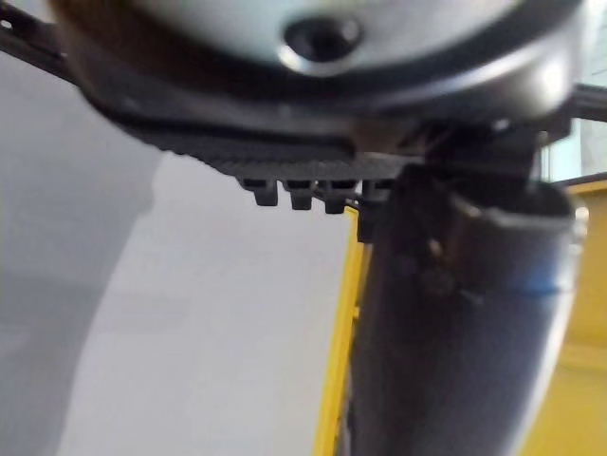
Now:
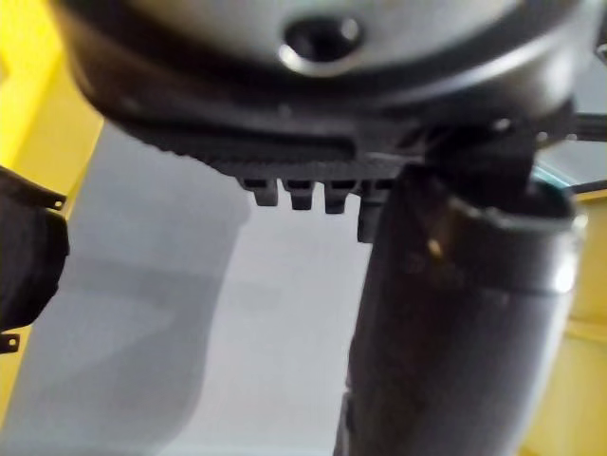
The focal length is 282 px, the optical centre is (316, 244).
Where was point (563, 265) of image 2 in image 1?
on the gripper
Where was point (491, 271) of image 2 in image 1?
on the gripper
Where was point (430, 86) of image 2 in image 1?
on the gripper
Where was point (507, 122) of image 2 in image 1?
on the gripper
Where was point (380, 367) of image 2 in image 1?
on the gripper
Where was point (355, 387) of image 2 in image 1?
on the gripper
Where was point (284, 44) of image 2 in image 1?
moved
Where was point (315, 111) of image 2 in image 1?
on the gripper
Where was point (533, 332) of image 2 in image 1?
moved
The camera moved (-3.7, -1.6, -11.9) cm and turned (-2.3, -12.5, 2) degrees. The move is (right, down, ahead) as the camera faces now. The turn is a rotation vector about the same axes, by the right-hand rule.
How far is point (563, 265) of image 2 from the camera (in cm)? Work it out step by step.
Same point in image 1: it moves with the camera, so can't triangulate
Depth by eye ≈ 4.3 cm
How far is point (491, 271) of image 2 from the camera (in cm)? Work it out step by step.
Same point in image 1: it moves with the camera, so can't triangulate
Depth by eye ≈ 4.5 cm
